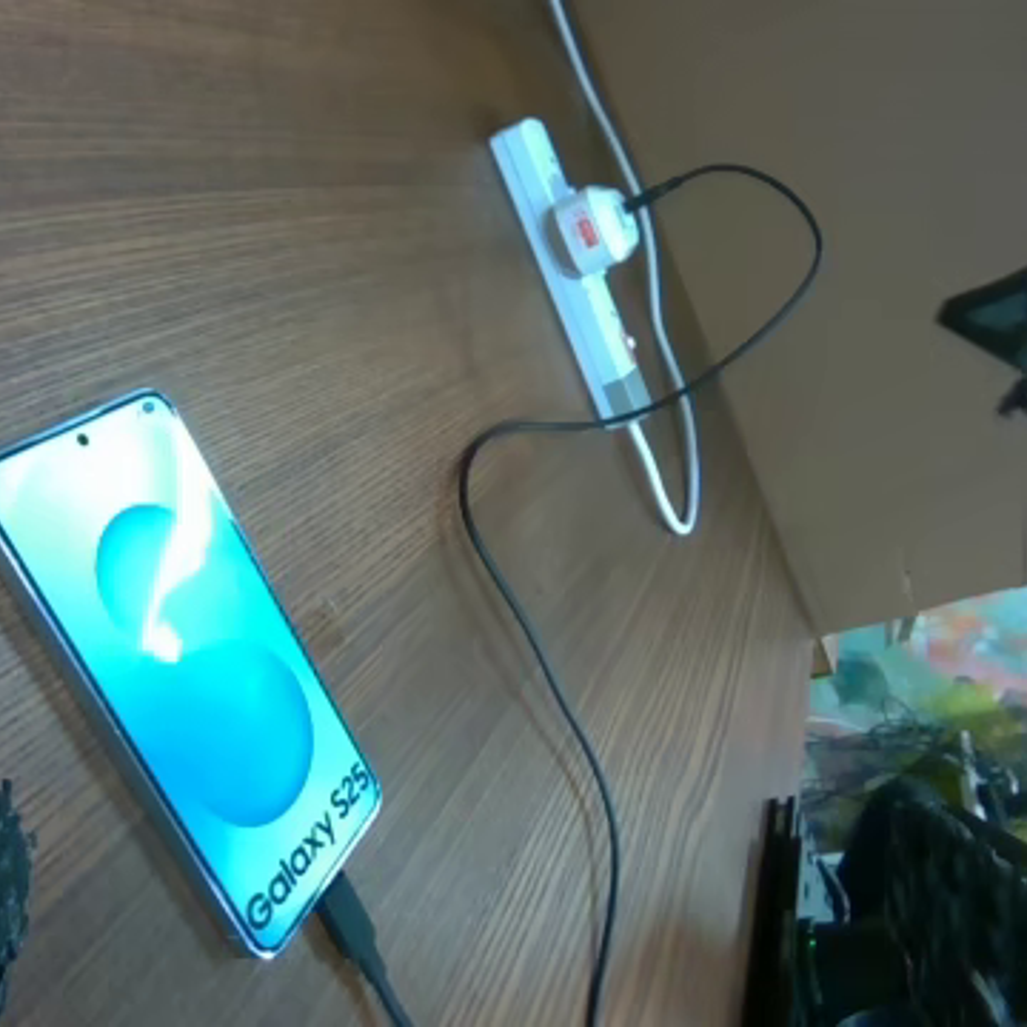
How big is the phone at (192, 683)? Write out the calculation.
True span: about 14.6 cm
Edge pixels: (56, 430), (313, 907)
Span in the image = sqrt((313 - 56)^2 + (907 - 430)^2) = 542 px
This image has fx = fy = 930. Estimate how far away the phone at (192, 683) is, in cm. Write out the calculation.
Depth = focal length * true span / span in the image = 930 * 14.6 / 542 = 25.1 cm
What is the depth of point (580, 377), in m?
0.595
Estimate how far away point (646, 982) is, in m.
0.432
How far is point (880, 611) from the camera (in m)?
1.010
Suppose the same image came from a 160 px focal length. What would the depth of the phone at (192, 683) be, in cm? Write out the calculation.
Depth = focal length * true span / span in the image = 160 * 14.6 / 542 = 4.3 cm
